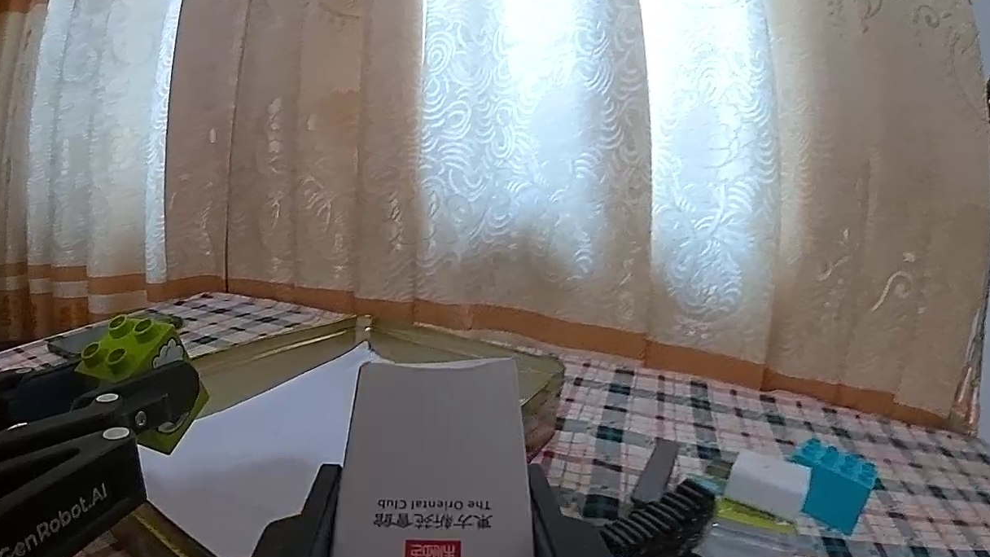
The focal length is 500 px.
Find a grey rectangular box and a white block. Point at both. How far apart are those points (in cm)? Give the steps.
Grey rectangular box: pixel (434, 505), depth ≈ 9.8 cm
White block: pixel (767, 483), depth ≈ 20.1 cm
Offset across the image ≈ 17.3 cm
Depth offset = 20.1 − 9.8 = 10.3 cm
Total distance = √(offset across the image² + depth offset²) = √(17.3² + 10.3²) = 20.1 cm
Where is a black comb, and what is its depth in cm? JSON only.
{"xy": [656, 516], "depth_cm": 18.5}
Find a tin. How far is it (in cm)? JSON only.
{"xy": [544, 395], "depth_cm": 32.9}
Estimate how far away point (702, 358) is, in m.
0.477
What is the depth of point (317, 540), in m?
0.088
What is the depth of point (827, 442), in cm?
34.7
